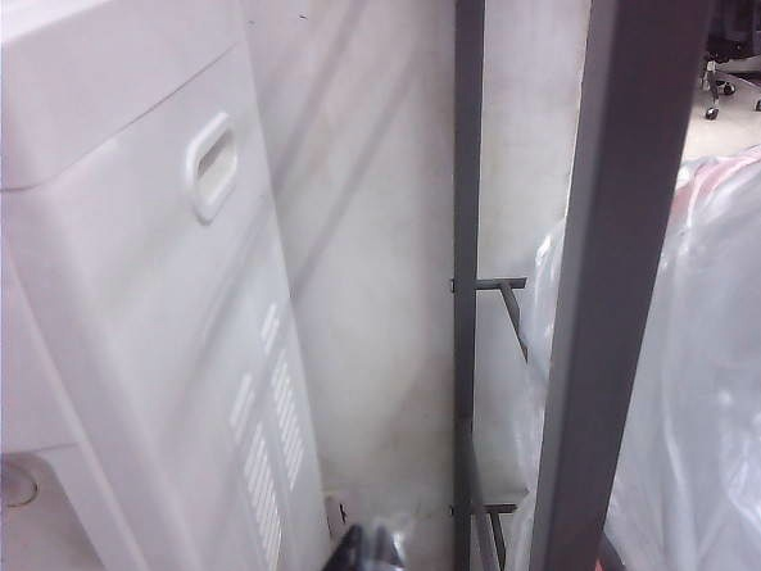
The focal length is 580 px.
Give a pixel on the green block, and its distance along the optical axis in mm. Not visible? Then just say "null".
null
